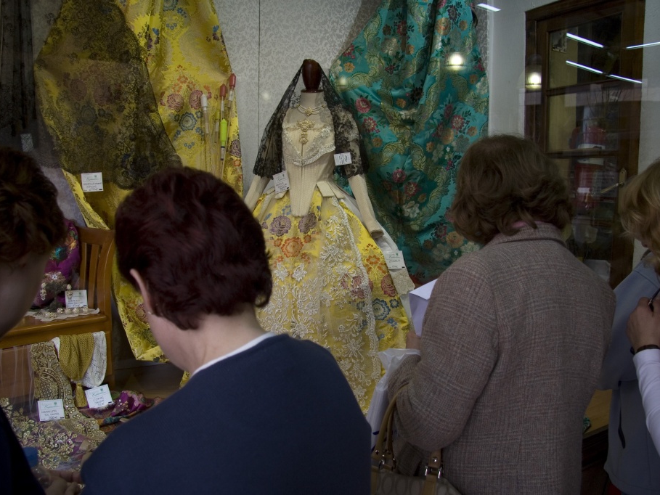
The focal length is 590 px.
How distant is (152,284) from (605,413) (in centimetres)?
204

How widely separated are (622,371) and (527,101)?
173cm

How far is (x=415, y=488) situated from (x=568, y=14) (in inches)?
89.8

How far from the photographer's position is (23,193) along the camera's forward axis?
0.80 m

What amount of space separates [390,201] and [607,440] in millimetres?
1511

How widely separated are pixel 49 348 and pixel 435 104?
2113 mm

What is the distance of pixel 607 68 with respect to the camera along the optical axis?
2.54 meters

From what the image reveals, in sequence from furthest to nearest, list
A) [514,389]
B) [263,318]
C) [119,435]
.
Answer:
[263,318] > [514,389] > [119,435]

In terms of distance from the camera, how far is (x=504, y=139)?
4.09ft

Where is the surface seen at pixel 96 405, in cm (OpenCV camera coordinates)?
(-100, 68, 253)

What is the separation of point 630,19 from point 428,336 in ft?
6.60

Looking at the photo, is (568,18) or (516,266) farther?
(568,18)

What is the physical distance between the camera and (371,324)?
94.1 inches

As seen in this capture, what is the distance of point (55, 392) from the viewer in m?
2.48

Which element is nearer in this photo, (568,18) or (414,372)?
(414,372)

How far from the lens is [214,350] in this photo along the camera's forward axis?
0.75m

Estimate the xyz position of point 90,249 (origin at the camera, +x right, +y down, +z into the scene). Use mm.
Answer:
(-1094, 8, 2690)

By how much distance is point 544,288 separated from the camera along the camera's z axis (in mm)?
1121

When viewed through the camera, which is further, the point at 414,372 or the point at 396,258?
the point at 396,258

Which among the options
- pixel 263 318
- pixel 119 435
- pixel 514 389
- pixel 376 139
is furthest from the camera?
pixel 376 139

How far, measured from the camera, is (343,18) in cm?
324

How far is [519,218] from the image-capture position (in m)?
1.19

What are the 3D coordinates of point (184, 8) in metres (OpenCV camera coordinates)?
(-0.71, -1.17, 2.89)
